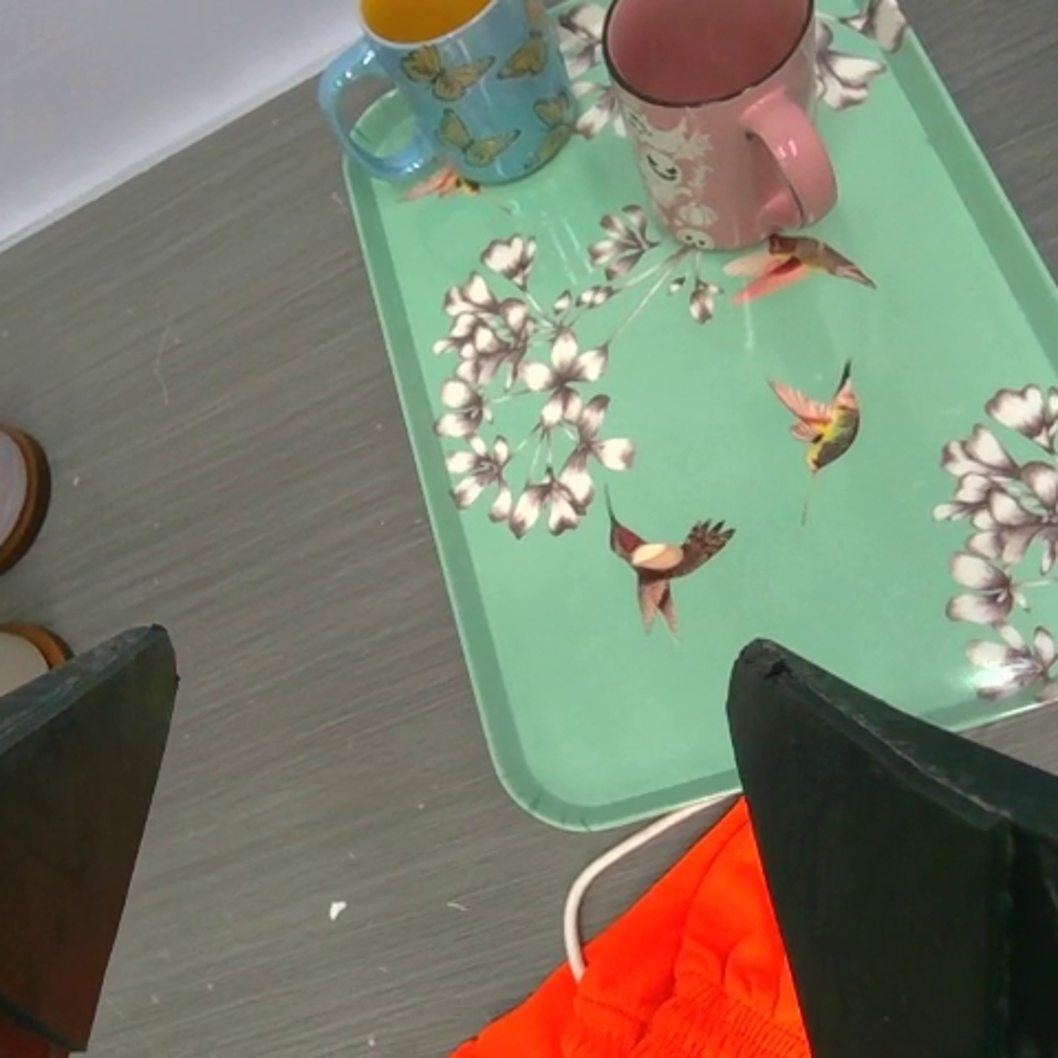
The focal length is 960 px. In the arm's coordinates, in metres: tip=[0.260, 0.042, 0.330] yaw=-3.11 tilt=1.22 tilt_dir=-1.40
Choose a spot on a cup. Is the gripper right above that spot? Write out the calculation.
Cup: pixel (706, 56)
Going straight down, the gripper lands at: (708, 783)
Gap right in the picture ≈ 0.038 m
Gap up in the picture ≈ 0.301 m
Picture right, in the arm's axes = (cos(yaw), sin(yaw)) = (cos(-3.11), sin(-3.11)) = (-1.000, -0.032)
Picture up, in the arm's axes = (-sin(yaw), cos(yaw)) = (0.032, -1.000)
Move = gap right × picture right + gap up × picture up = 0.038 × (-1.000, -0.032) + 0.301 × (0.032, -1.000) = (-0.028, -0.302) m
Target = tip + move = (0.260, 0.042) + (-0.028, -0.302) = (0.232, -0.260) m
Distance to move = √((-0.028)² + (-0.302)²) = 0.303 m
Lined up (within 0.02 m)? 0.303 ≥ 0.02, so no
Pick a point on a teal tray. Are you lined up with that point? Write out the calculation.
Teal tray: pixel (986, 578)
Going straight down, the gripper lands at: (708, 783)
Gap right in the picture ≈ 0.125 m
Gap up in the picture ≈ 0.083 m
Picture right, in the arm's axes = (cos(yaw), sin(yaw)) = (cos(-3.11), sin(-3.11)) = (-1.000, -0.032)
Picture up, in the arm's axes = (-sin(yaw), cos(yaw)) = (0.032, -1.000)
Move = gap right × picture right + gap up × picture up = 0.125 × (-1.000, -0.032) + 0.083 × (0.032, -1.000) = (-0.122, -0.087) m
Target = tip + move = (0.260, 0.042) + (-0.122, -0.087) = (0.138, -0.045) m
Distance to move = √((-0.122)² + (-0.087)²) = 0.150 m
Lined up (within 0.02 m)? 0.150 ≥ 0.02, so no
